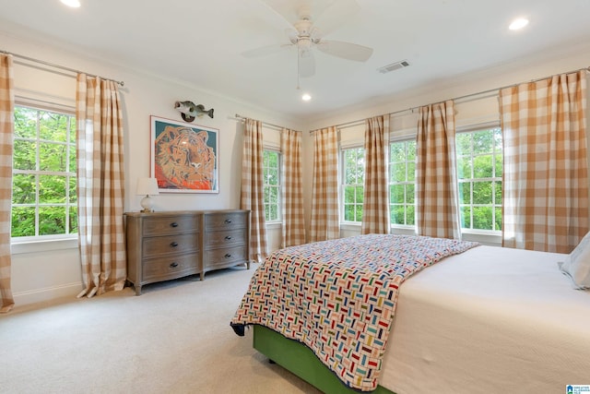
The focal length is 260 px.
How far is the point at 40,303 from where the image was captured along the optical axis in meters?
2.71

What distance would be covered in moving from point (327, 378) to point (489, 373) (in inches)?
29.2

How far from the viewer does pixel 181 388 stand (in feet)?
5.00

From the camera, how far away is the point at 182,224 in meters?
3.34

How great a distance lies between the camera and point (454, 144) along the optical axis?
353 cm

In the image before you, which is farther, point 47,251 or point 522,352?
point 47,251

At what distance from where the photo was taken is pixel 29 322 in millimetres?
2287

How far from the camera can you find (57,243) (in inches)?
113

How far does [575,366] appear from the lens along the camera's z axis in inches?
31.9

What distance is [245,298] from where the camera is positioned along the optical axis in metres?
1.75

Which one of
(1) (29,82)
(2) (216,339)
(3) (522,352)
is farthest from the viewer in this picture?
(1) (29,82)

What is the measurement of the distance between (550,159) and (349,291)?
3.07m

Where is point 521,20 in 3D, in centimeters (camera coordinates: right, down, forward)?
(207, -161, 242)

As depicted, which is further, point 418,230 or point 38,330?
point 418,230

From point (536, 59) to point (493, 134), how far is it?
2.87ft

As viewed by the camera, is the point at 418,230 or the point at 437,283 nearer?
the point at 437,283

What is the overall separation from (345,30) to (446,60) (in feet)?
4.66

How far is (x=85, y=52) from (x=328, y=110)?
357 centimetres

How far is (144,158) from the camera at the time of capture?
3.45 metres

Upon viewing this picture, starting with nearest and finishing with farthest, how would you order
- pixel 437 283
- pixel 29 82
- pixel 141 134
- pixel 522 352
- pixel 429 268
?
pixel 522 352
pixel 437 283
pixel 429 268
pixel 29 82
pixel 141 134

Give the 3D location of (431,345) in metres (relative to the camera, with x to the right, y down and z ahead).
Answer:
(0.55, 0.60, 1.07)

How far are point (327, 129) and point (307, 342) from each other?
4165 millimetres

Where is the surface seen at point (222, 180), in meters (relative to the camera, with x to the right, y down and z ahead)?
(-1.16, -0.27, 4.26)
